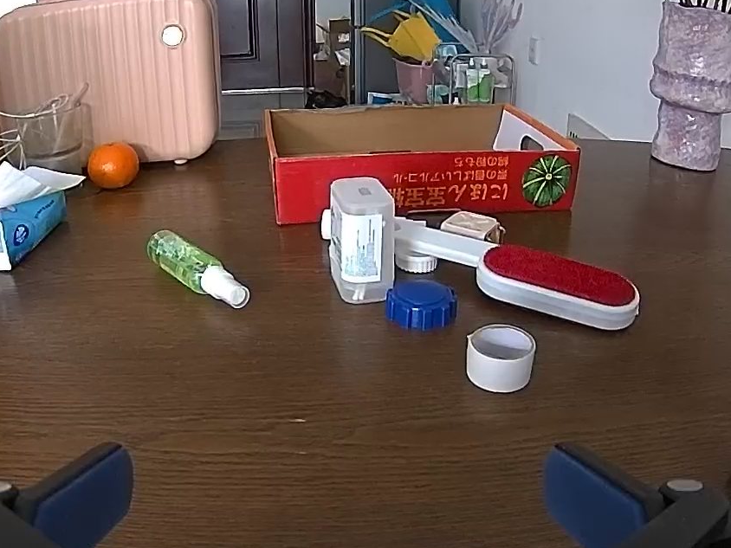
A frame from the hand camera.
What distance is the white bottle near (360, 202) from the camera at in millimeters? No need to be exact. Number only.
488
What distance is the red cardboard box from the camera at in millimeters? No need to be exact. Number only.
643
What distance is the white tape roll near (500, 354) from the camera at in millimeters? No need to be exact. Number only.
431
What distance is the flower vase from the camera at in millimeters? No need to be exact. Number only.
766
